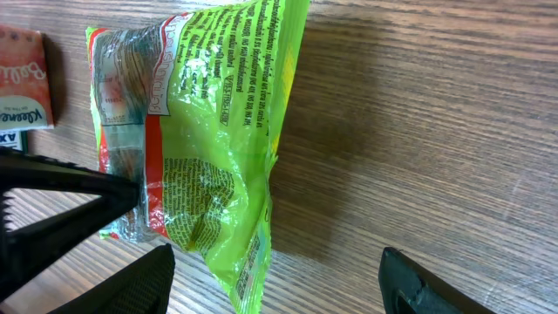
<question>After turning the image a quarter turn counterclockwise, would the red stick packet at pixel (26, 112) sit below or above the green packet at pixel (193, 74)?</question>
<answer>Below</answer>
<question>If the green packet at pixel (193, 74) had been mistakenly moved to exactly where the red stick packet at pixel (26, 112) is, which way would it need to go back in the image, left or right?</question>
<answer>Right</answer>
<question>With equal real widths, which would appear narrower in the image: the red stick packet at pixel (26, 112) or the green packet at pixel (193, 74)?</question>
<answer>The red stick packet</answer>
